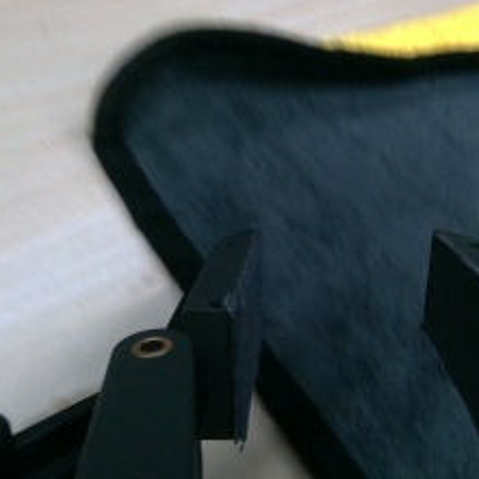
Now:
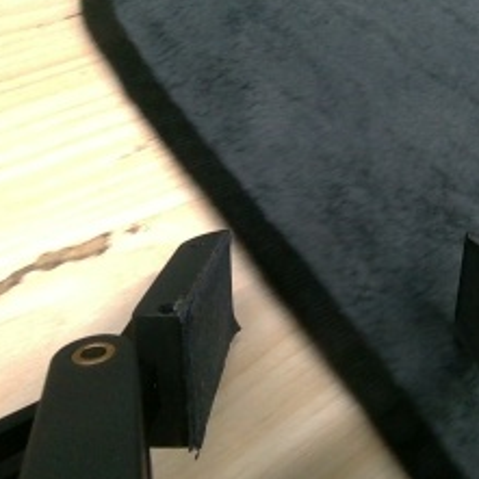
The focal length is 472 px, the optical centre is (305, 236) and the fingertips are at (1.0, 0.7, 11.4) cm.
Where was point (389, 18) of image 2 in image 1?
[383, 137]
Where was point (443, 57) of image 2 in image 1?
[433, 177]
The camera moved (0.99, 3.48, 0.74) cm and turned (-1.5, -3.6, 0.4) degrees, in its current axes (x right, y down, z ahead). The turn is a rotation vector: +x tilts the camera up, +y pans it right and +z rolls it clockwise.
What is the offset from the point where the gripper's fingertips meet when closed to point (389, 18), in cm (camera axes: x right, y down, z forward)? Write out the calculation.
In image 1: (383, 137)
Lens distortion: small
Without the rotation = (383, 137) rotated by (1.5, 3.6, -0.4) degrees = (414, 122)
Disparity in y = 122 − 18 = 104 px
Pixels from centre = 122 − 236 = -114 px
Depth = (focal length × move down − pixels from centre × move ahead) ÷ disparity = (472 × 3.48 − (-114) × 0.74) ÷ 104 = (1642.56 − (-84.36)) ÷ 104 = 1726.92 ÷ 104 = 16.6 cm
Right of the camera = (x − centre x) × depth ÷ focal length = (389 − 305) × 16.6 ÷ 472 = 3.0 cm
Down from the camera = (y − centre y) × depth ÷ focal length = (18 − 236) × 16.6 ÷ 472 = -7.7 cm
From the fingertips = (right, down, depth) − fingertips = (3.0, -7.7, 16.6) − (1.0, 0.7, 11.4) = (2.0, -8.4, 5.2) cm
If I closed now, would that point be between the fingertips? no
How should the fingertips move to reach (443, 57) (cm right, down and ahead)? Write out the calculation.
In image 1: (433, 177)
Lens distortion: small
Without the rotation = (433, 177) rotated by (1.5, 3.6, -0.4) degrees = (466, 162)
Disparity in y = 162 − 57 = 105 px
Pixels from centre = 162 − 236 = -74 px
Depth = (focal length × move down − pixels from centre × move ahead) ÷ disparity = (472 × 3.48 − (-74) × 0.74) ÷ 105 = (1642.56 − (-54.76)) ÷ 105 = 1697.32 ÷ 105 = 16.2 cm
Right of the camera = (x − centre x) × depth ÷ focal length = (443 − 305) × 16.2 ÷ 472 = 4.7 cm
Down from the camera = (y − centre y) × depth ÷ focal length = (57 − 236) × 16.2 ÷ 472 = -6.1 cm
From the fingertips = (right, down, depth) − fingertips = (4.7, -6.1, 16.2) − (1.0, 0.7, 11.4) = (3.7, -6.8, 4.8) cm
If I closed now, would that point be between the fingertips? no
